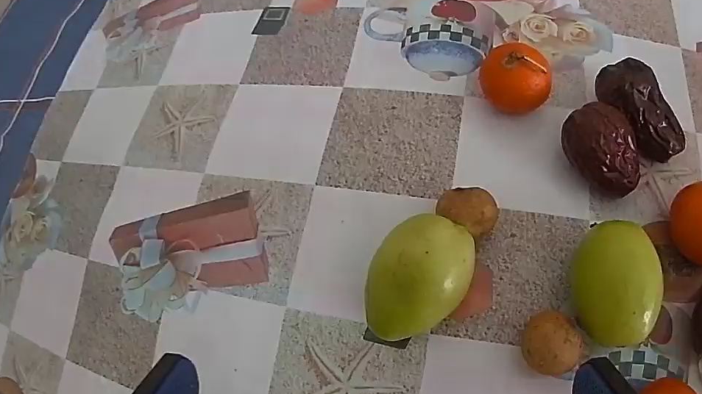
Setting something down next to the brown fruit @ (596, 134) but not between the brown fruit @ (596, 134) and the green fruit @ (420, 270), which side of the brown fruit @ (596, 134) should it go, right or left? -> right
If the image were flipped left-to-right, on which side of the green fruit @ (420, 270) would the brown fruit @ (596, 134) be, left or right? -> left
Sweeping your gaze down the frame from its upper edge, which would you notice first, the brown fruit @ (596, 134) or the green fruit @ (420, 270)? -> the brown fruit
